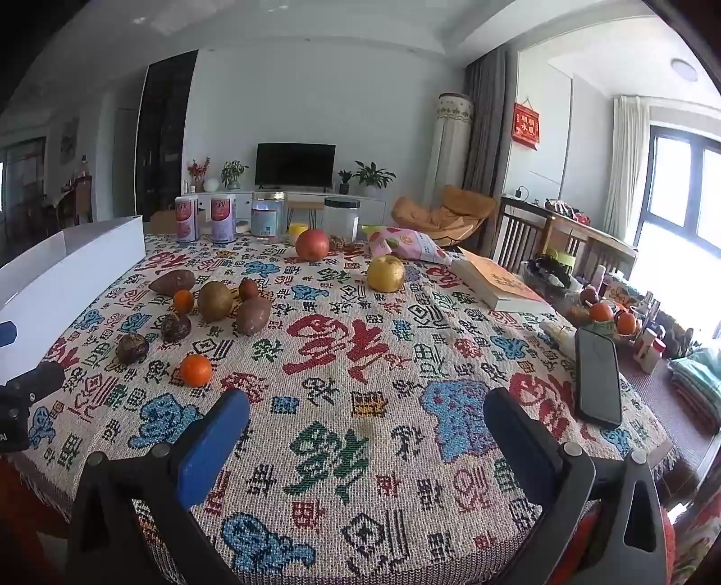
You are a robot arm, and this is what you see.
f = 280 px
Physically, between the yellow apple at (386, 271) and the tangerine at (196, 370), the wider object is the yellow apple.
versus the snack bag at (409, 244), the green-brown round fruit at (214, 297) in camera depth: closer
In this photo, the way the yellow apple at (386, 271) must go, left or right, to reach the green-brown round fruit at (214, 297) is left.
Which way the tangerine at (196, 370) moves to reach the yellow apple at (386, 271), left or right in the image: right.
versus the yellow apple at (386, 271), the tangerine at (196, 370) in camera depth: closer
Horizontally in the image, the snack bag at (409, 244) is, relative to the green-brown round fruit at (214, 297), to the right.
the on-screen vertical direction for getting the tangerine at (196, 370) to the snack bag at (409, 244) is up
Vertical direction of the tangerine at (196, 370) from the yellow apple at (386, 271) in the frame: down
